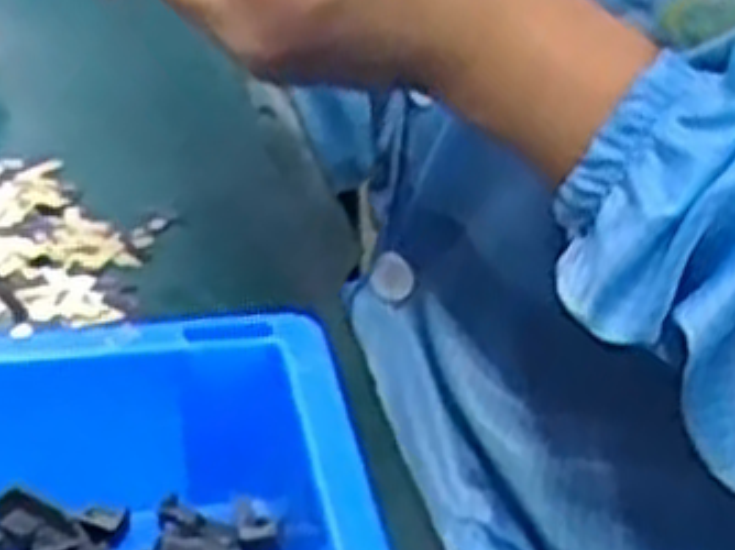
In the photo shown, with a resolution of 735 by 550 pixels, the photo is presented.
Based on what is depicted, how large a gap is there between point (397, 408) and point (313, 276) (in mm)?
114

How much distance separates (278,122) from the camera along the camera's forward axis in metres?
0.681

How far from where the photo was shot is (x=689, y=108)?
0.457 metres

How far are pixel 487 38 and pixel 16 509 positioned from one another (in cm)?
18.9

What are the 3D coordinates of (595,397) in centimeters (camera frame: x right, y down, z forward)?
(8.5, 4.5, 60.3)

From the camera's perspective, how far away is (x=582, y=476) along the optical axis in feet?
1.967

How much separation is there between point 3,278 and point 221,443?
0.160 meters

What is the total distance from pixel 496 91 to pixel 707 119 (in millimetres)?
67

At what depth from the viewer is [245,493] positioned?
0.441 metres

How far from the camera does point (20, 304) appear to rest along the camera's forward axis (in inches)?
21.74

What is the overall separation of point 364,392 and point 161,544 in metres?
0.122

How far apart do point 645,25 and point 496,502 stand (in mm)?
217

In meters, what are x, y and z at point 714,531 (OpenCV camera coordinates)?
(0.124, 0.092, 0.579)

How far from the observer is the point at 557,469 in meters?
0.601

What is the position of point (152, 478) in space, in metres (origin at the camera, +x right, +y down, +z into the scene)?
(-0.058, 0.055, 0.440)

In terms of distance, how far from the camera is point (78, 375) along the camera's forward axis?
0.426 m

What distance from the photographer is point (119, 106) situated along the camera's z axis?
774mm

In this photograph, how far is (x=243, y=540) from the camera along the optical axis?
0.432m
